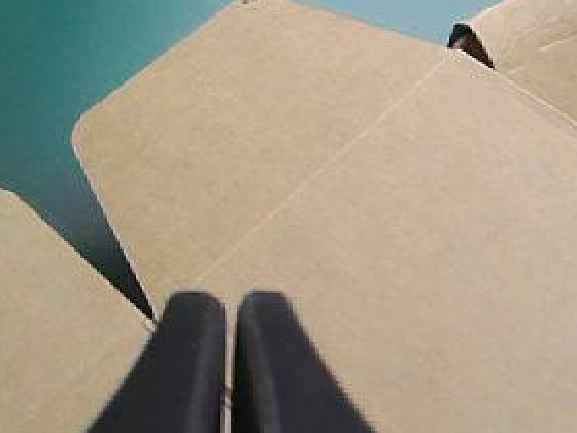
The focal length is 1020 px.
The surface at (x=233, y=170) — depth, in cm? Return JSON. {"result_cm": 42}
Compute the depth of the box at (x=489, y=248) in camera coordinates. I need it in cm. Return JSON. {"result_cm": 40}
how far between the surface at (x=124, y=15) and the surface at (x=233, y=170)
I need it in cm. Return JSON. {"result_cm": 20}
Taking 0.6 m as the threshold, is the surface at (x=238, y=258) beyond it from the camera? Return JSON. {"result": false}
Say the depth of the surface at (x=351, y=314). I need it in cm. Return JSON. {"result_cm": 39}
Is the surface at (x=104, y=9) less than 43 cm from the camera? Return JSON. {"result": false}
